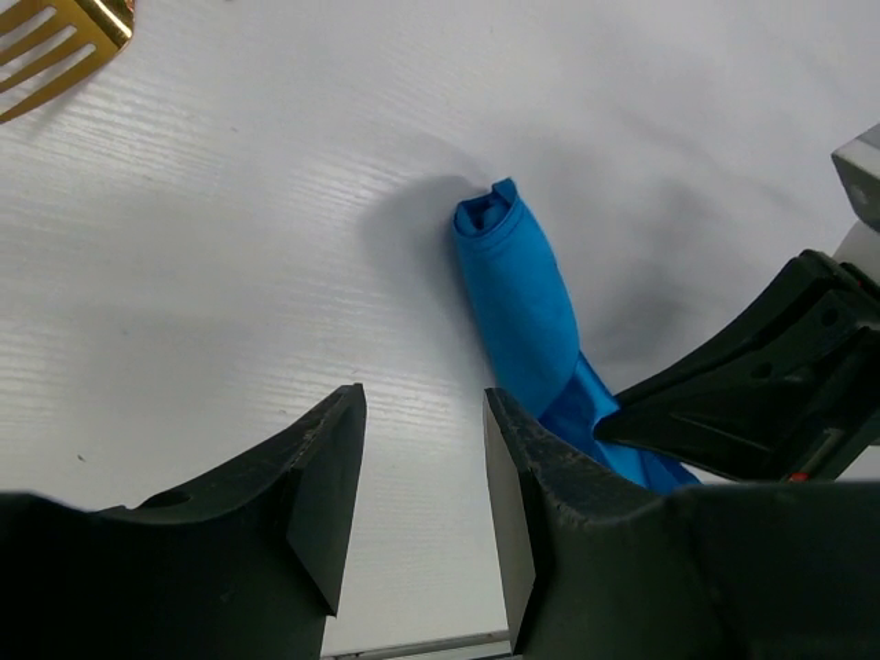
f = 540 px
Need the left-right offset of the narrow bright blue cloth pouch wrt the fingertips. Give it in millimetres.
Relative to the jaws, the side-to-side position of the narrow bright blue cloth pouch is 41 mm right.
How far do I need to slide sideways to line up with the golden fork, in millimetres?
Laterally, the golden fork lies away from the gripper tips by 112 mm left.
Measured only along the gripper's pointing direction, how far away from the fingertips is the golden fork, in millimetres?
Along where the gripper points, the separation between its tips and the golden fork is 119 mm.
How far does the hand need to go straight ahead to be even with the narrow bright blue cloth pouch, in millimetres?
Projected onto the approach axis, the distance from the fingertips to the narrow bright blue cloth pouch comes to 85 mm.
